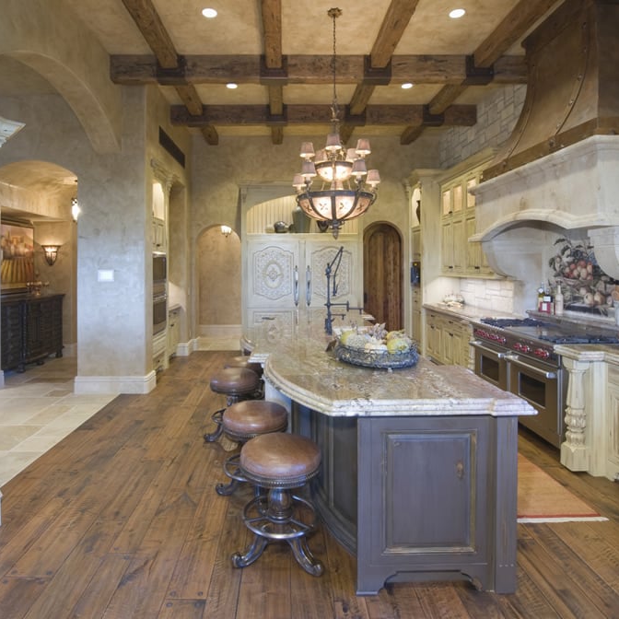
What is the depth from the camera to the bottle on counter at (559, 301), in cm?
483.2
